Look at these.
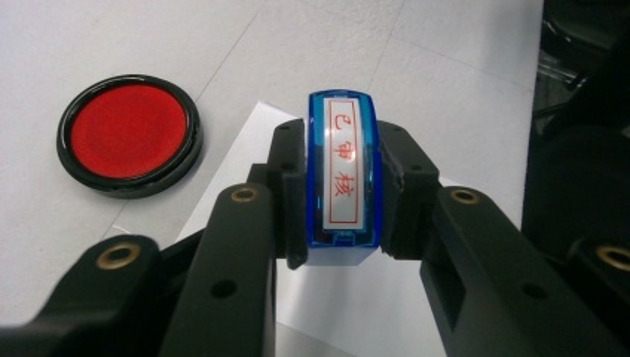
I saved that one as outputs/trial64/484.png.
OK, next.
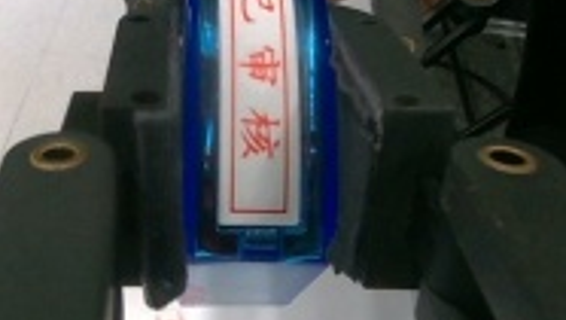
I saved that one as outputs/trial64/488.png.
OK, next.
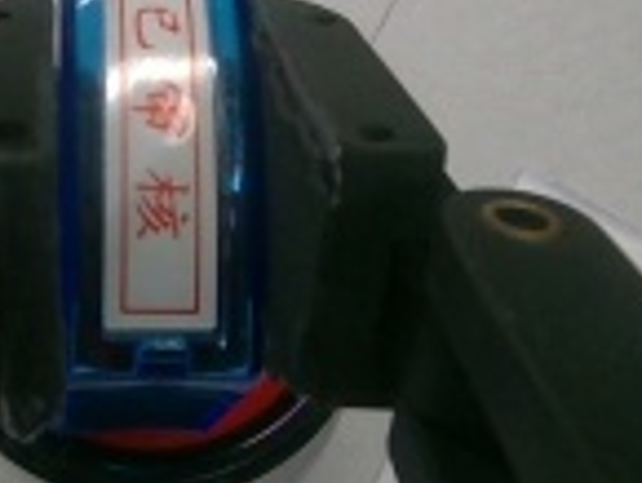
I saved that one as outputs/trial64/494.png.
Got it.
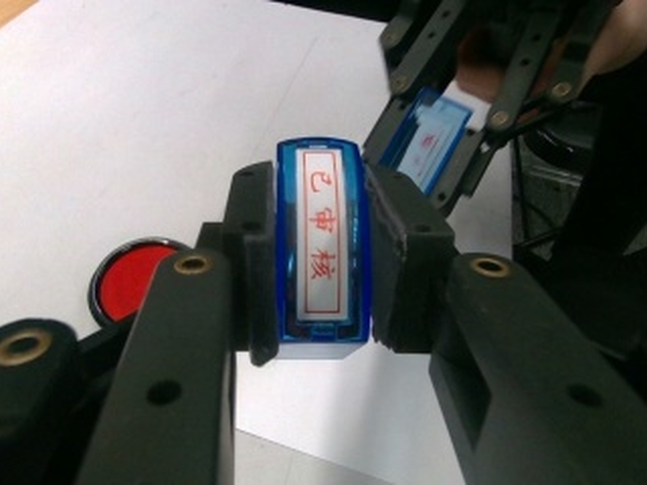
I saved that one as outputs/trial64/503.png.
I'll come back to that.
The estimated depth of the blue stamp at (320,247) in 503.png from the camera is 0.103 meters.
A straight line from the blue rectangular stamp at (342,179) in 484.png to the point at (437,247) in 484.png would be 0.032 meters long.
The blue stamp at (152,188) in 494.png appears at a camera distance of 0.100 meters.
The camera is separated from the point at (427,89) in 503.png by 0.182 meters.
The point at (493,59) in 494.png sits 0.181 meters from the camera.
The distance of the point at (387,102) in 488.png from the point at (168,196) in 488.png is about 0.031 meters.
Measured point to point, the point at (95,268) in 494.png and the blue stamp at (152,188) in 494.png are 0.010 meters apart.
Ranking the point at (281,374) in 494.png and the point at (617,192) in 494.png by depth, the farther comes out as the point at (617,192) in 494.png.
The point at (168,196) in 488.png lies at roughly 0.088 meters from the camera.
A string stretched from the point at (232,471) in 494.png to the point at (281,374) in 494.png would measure 0.040 meters.
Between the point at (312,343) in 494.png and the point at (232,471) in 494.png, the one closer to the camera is the point at (312,343) in 494.png.
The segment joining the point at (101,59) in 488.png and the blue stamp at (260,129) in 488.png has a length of 0.251 meters.
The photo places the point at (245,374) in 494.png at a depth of 0.105 meters.
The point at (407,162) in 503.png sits 0.179 meters from the camera.
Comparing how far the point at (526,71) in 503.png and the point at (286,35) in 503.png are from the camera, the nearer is the point at (526,71) in 503.png.
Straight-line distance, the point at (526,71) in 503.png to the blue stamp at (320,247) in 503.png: 0.125 meters.
